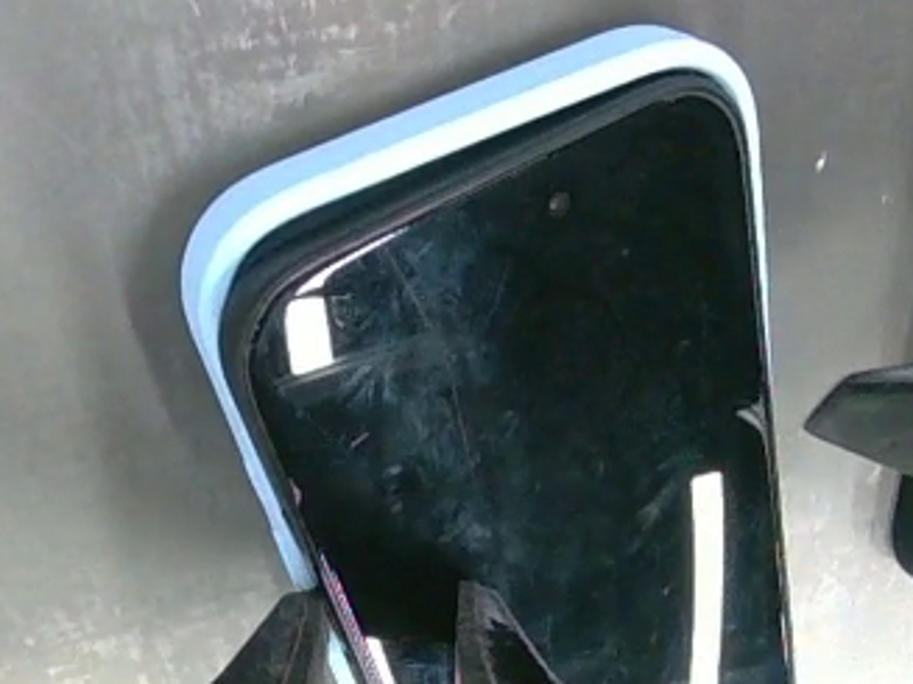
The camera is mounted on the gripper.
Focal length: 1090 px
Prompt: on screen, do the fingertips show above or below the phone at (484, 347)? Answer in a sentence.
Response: The fingertips appear below the phone at (484, 347) in the picture.

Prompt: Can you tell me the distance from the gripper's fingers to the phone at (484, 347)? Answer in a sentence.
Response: The phone at (484, 347) lies roughly 0.041 meters from the fingertips.

